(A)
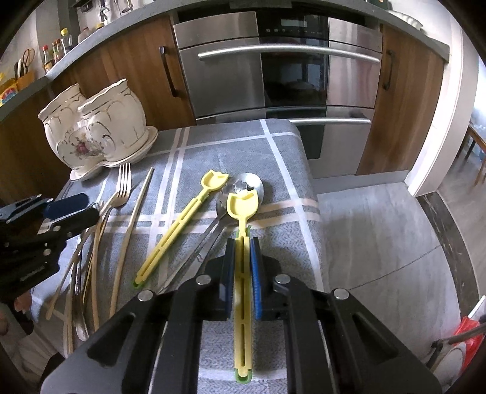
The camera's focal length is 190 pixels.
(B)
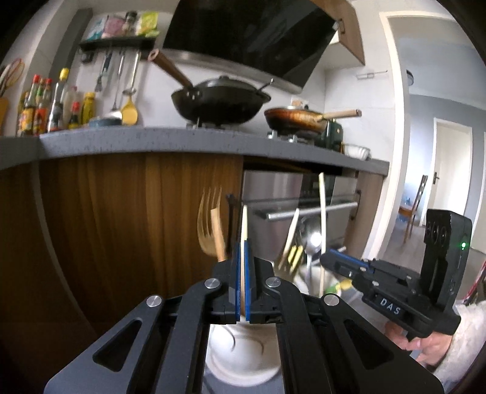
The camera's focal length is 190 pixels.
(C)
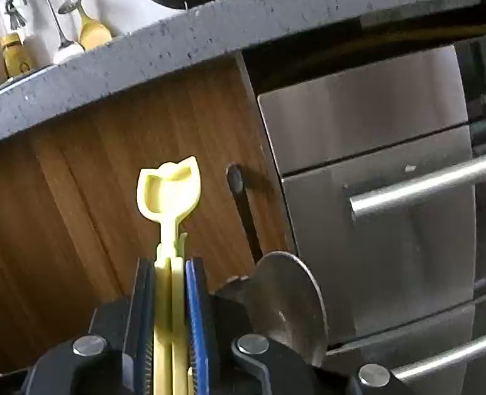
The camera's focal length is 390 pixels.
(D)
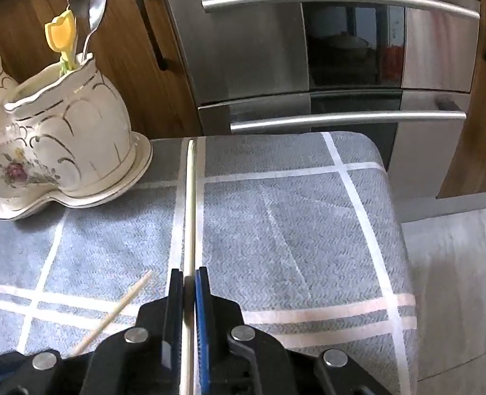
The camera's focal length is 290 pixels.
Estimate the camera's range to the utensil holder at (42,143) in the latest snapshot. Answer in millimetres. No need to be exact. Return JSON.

{"answer_mm": 165}

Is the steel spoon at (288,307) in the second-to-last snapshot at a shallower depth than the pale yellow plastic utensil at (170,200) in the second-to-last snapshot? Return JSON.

{"answer": true}

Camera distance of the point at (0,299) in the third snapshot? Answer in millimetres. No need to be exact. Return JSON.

{"answer_mm": 414}

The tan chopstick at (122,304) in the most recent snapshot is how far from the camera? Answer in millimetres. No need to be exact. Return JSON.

{"answer_mm": 163}

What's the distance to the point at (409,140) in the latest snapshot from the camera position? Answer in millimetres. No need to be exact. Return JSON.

{"answer_mm": 555}

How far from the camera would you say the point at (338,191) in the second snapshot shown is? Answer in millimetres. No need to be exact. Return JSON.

{"answer_mm": 673}

